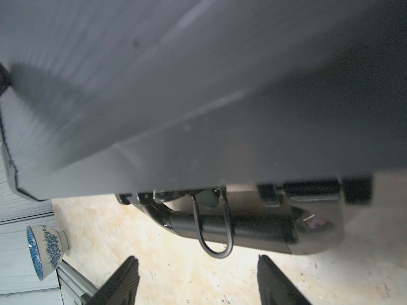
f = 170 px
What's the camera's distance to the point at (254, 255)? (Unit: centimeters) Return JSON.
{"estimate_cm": 12.2}
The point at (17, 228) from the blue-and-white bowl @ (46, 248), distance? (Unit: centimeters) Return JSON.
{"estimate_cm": 17.0}
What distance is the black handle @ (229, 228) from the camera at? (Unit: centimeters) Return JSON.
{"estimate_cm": 10.3}
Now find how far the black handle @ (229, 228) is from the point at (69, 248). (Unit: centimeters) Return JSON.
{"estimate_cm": 48.0}
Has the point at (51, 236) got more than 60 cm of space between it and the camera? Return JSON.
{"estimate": false}
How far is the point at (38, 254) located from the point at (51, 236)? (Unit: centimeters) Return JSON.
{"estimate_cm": 3.7}
